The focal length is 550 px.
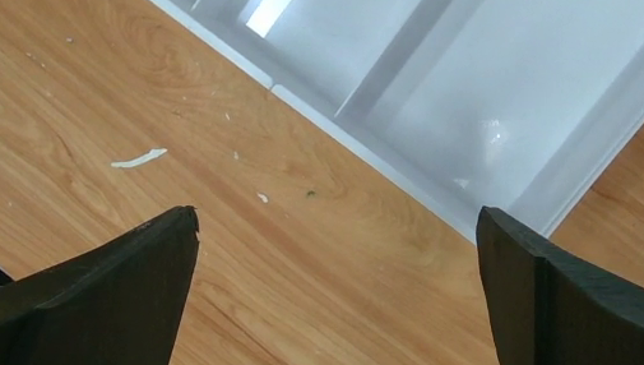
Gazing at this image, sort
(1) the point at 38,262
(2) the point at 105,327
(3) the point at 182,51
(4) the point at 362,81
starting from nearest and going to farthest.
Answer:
(2) the point at 105,327
(4) the point at 362,81
(3) the point at 182,51
(1) the point at 38,262

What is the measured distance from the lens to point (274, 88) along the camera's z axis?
0.782 ft

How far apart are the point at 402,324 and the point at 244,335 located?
89 mm

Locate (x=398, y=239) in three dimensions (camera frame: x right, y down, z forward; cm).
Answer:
(4.0, 2.9, 28.6)

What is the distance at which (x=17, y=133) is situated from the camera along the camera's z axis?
1.033 ft

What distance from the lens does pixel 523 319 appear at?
0.356 feet

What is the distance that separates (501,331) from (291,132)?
17.9 cm

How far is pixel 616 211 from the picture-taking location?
26.2 centimetres

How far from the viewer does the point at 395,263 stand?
11.39 inches

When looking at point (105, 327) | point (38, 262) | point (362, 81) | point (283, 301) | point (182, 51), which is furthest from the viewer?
point (38, 262)

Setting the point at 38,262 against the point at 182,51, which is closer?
the point at 182,51

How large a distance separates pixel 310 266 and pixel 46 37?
18.8 centimetres

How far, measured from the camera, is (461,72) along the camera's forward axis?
0.846 ft

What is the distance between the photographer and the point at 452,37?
0.836 ft

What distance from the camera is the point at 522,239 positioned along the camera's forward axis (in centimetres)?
11.4

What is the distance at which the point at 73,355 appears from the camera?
3.53 inches

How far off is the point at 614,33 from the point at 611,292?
19.9cm

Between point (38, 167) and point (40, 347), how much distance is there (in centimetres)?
26.7

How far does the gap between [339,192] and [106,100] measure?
0.444 ft

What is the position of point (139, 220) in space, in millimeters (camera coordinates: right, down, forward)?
(-100, 20, 312)

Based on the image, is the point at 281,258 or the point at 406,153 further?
the point at 281,258

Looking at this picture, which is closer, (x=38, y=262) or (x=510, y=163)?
(x=510, y=163)

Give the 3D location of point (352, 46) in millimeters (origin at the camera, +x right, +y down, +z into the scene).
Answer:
(15, -67, 265)
